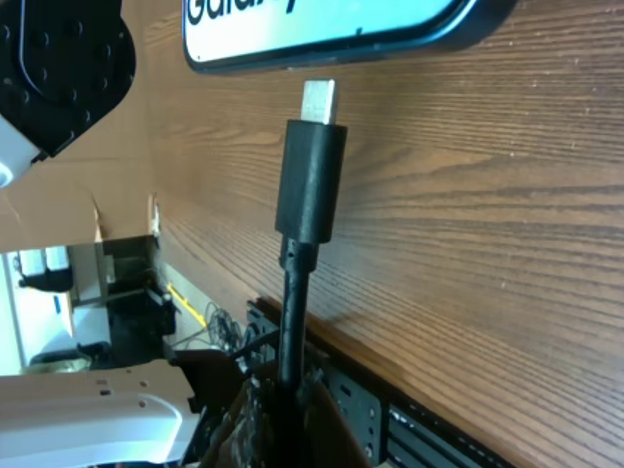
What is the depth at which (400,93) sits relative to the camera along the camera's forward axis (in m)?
0.36

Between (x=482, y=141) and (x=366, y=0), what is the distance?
27.0 cm

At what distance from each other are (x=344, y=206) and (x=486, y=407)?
20.0 centimetres

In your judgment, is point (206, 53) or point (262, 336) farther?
point (262, 336)

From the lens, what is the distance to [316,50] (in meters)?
0.07

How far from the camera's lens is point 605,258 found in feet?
0.84

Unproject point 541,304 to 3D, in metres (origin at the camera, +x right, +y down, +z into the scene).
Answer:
(0.138, 0.043, 0.291)

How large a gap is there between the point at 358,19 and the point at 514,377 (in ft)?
1.01

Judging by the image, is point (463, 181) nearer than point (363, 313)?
Yes

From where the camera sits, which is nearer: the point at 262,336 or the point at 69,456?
the point at 69,456

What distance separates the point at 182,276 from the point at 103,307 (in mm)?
4000

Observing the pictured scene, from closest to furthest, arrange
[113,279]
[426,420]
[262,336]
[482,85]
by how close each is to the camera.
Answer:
[482,85], [426,420], [262,336], [113,279]

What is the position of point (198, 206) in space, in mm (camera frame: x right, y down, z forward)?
(-175, -43, 733)

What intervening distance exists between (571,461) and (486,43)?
0.850ft

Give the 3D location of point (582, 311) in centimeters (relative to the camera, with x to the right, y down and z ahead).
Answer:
(15.2, 4.4, 27.2)

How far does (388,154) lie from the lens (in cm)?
37.9

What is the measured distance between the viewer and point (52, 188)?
32.31 inches

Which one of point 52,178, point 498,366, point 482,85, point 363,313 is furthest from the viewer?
point 52,178

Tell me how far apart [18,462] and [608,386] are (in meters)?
0.35

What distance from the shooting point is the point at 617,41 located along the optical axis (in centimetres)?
23.7

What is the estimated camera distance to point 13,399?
0.29m

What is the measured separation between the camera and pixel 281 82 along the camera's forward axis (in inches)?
19.32

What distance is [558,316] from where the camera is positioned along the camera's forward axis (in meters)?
0.28
